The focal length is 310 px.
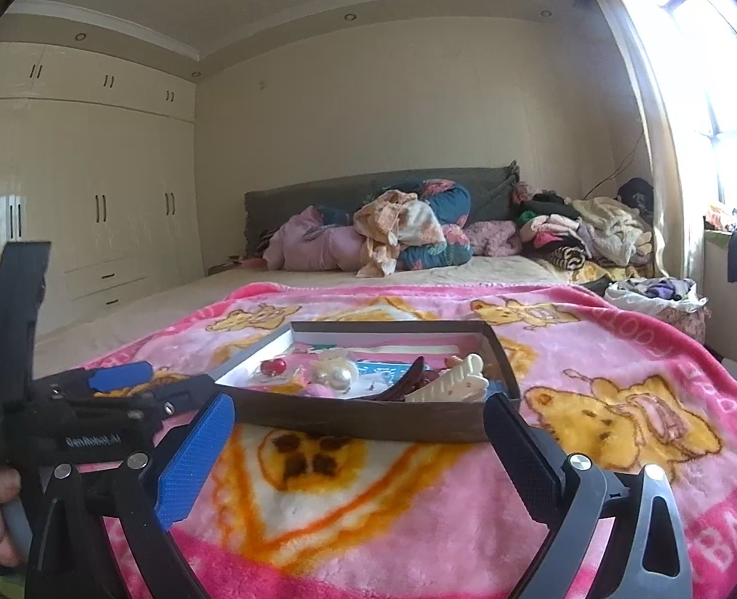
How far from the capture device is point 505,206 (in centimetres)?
192.9

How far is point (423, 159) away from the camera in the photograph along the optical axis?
221.8cm

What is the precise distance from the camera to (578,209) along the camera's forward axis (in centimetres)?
155.5

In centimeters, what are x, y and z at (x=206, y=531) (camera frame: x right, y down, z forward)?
(-10.8, 15.5, 14.3)

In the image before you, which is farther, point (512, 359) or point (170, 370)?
point (170, 370)

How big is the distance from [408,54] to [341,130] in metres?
0.944

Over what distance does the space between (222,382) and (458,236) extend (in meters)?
1.192

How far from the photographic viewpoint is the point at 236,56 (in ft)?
7.249

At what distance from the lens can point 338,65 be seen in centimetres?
216.7

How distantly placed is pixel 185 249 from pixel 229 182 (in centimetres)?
77.3

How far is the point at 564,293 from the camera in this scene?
0.633 m

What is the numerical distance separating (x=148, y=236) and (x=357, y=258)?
2070 millimetres

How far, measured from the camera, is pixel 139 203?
2.055 meters

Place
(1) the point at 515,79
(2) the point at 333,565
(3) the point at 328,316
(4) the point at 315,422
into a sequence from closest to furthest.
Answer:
(2) the point at 333,565 → (4) the point at 315,422 → (3) the point at 328,316 → (1) the point at 515,79

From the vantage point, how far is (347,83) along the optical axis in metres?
2.197

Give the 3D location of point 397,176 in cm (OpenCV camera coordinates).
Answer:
(22.1, -92.9, 221.1)

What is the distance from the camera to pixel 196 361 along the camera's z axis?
1.429 feet

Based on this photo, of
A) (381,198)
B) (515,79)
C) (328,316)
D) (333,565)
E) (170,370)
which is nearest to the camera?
(333,565)

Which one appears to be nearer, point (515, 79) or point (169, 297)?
point (169, 297)

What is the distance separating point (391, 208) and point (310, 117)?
5.392 ft

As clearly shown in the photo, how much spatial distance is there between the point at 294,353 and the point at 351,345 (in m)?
0.086

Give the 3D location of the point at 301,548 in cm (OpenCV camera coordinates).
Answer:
(-4.0, 15.3, 14.3)

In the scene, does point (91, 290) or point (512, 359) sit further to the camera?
point (91, 290)
